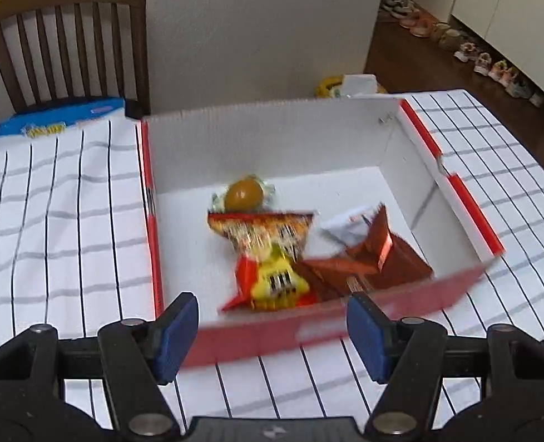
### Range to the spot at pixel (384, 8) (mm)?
Around 2482 millimeters.

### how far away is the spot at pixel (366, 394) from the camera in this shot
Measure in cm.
Maybe 33 centimeters.

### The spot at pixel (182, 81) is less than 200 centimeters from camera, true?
Yep

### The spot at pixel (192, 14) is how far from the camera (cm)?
103 centimeters or so.

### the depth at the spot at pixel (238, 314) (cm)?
It's roughly 36 centimeters from the lens.

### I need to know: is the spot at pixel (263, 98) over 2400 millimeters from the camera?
Nope

